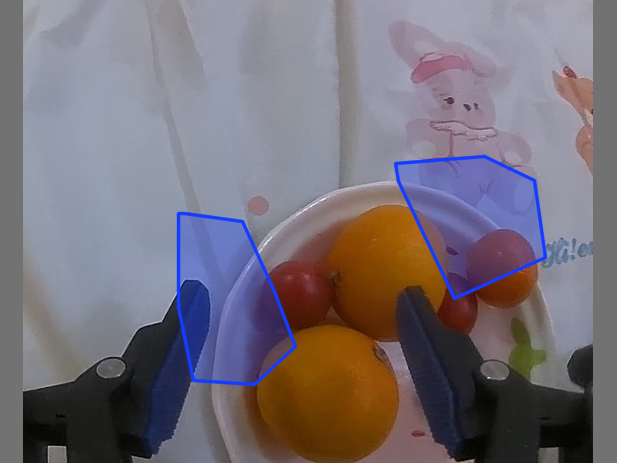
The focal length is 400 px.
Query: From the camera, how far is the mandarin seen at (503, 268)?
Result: 19.0 cm.
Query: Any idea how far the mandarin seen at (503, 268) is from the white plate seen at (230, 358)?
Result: 14.1 cm.
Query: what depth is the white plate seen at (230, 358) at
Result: 16.3 cm.
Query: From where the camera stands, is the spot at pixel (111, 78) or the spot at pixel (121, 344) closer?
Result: The spot at pixel (121, 344).
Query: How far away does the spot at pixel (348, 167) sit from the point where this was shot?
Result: 22.1 cm.
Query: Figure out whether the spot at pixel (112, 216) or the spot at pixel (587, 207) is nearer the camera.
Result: The spot at pixel (112, 216).
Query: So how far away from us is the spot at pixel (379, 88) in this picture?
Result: 24.3 cm.
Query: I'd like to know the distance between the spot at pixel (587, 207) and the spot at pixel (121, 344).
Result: 32.8 cm.
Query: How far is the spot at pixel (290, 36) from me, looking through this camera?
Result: 22.6 cm.
